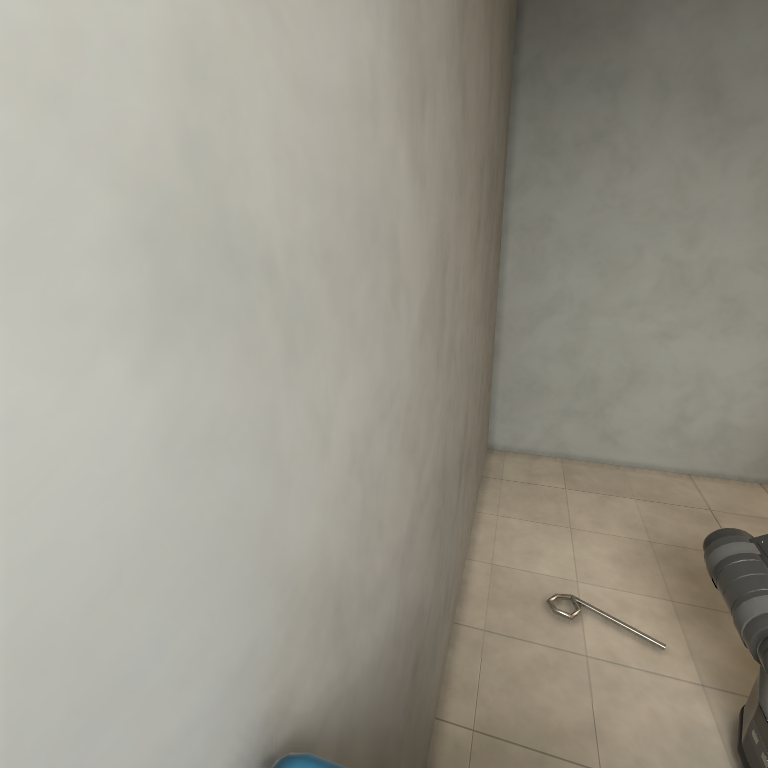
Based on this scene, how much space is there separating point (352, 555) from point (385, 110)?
0.406 m

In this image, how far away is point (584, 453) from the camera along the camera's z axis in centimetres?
229.4

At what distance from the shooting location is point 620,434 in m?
2.200

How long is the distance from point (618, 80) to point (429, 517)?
6.400ft

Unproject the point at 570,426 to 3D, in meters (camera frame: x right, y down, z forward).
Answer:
(0.996, 0.227, 2.267)

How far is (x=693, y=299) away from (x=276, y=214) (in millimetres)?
2222

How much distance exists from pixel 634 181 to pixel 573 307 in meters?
0.573

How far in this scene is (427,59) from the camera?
49.9 cm

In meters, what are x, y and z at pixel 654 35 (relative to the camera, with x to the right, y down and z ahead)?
(1.045, -1.346, 1.640)

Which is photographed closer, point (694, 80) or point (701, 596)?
point (701, 596)

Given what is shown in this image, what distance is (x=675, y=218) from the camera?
5.960 feet

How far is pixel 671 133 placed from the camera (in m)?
1.725

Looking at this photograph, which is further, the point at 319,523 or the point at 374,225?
the point at 374,225

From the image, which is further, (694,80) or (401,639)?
(694,80)

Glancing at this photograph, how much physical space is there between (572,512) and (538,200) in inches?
56.23

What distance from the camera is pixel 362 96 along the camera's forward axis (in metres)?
0.328

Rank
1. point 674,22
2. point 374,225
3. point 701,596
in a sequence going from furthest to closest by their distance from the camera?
point 674,22, point 701,596, point 374,225

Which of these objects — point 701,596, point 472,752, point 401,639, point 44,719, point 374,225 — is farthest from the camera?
point 701,596

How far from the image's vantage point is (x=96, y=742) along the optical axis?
0.152 m

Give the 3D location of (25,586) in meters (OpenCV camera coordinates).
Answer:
(-0.106, 0.060, 0.125)

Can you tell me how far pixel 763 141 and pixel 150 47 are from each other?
91.00 inches

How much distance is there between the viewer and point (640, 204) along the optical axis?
6.029 ft

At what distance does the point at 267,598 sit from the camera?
257 mm
